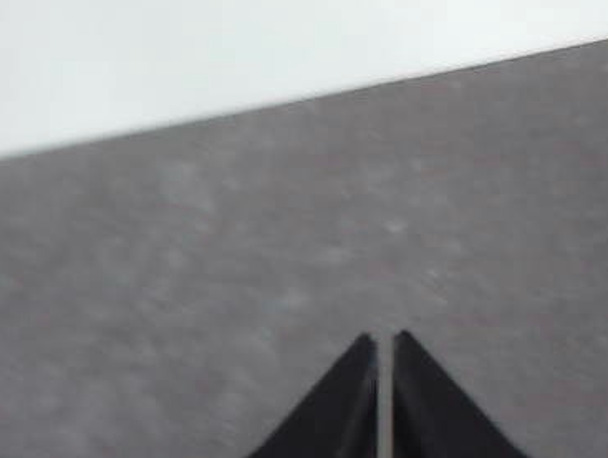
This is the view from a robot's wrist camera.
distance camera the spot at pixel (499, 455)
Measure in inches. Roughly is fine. 3
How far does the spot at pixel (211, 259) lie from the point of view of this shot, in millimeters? 531
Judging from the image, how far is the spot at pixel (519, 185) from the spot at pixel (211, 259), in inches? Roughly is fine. 9
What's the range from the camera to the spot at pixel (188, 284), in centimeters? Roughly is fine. 51
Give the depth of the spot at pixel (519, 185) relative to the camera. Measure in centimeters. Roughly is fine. 51
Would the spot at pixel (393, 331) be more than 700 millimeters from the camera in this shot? no
